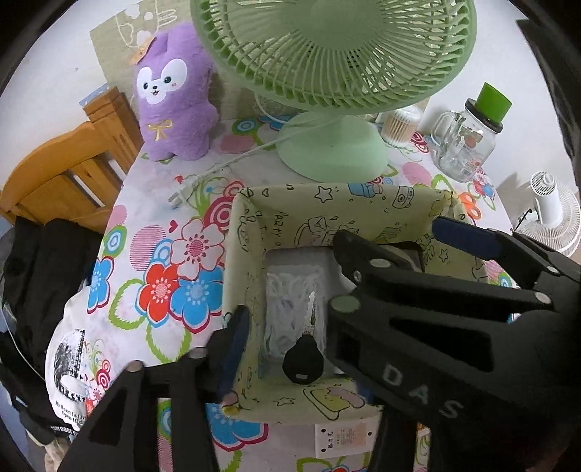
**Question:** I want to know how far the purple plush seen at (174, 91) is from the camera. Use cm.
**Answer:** 20.5 cm

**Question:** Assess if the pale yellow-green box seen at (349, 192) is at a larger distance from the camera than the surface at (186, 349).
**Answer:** no

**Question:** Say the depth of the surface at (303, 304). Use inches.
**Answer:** 7.6 in

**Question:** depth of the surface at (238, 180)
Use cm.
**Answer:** 28.4 cm

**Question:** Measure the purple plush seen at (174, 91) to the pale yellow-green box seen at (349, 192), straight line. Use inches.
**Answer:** 10.4 in

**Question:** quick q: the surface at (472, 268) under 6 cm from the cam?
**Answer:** no

